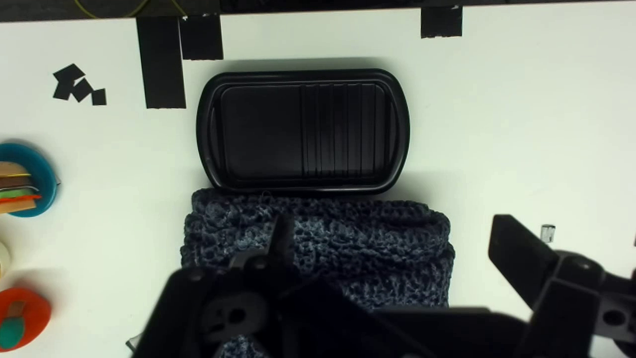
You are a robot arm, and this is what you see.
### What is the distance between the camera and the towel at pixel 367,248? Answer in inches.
16.3 inches.

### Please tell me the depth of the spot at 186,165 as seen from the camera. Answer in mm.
489 millimetres.

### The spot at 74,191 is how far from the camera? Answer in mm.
497 millimetres.

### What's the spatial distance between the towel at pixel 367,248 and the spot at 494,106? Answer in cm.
24.4 centimetres.

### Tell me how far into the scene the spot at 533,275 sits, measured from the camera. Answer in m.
0.127 metres.

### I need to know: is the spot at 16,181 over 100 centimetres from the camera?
Nope.

